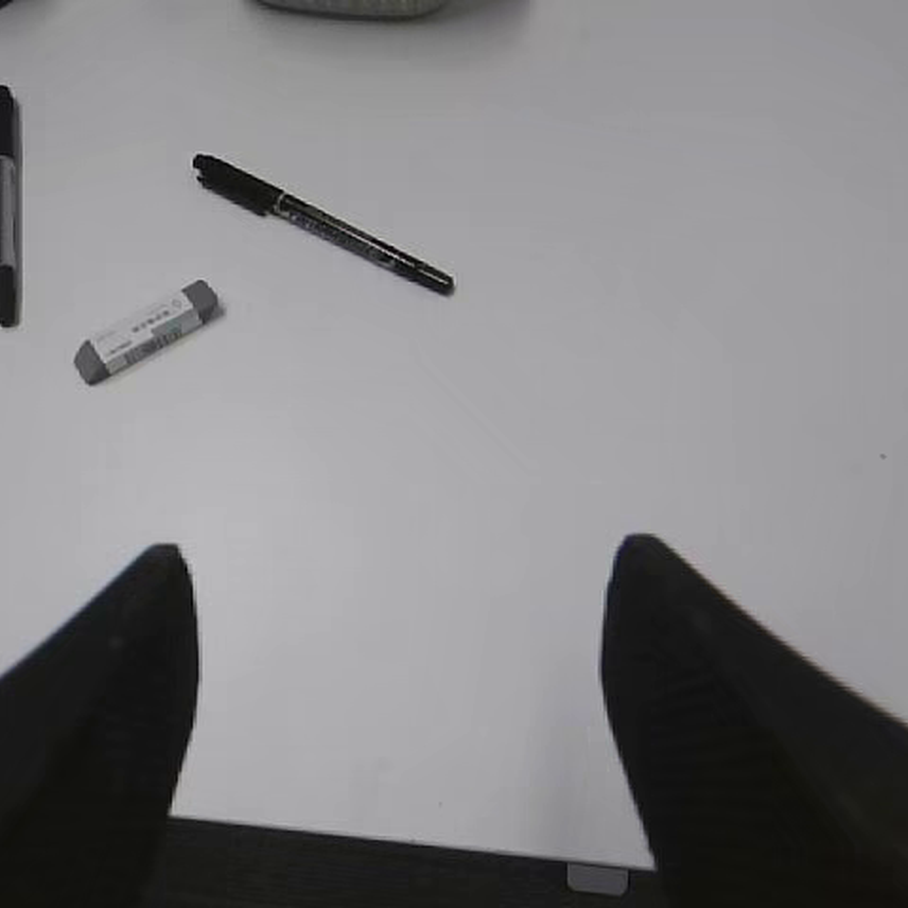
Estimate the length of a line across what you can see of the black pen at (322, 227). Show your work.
Physical span: about 13.6 cm
Opposite edges: (195, 166), (453, 290)
Span in pixels = sqrt((453 - 195)^2 + (290 - 166)^2) = 286 px
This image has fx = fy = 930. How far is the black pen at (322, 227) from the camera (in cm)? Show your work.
Depth = focal length * physical span / span in pixels = 930 * 13.6 / 286 = 44.2 cm
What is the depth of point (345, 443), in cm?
37.5
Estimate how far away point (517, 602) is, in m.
0.34
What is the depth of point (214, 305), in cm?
40.1
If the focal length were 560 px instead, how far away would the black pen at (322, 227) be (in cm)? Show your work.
Depth = focal length * physical span / span in pixels = 560 * 13.6 / 286 = 26.6 cm
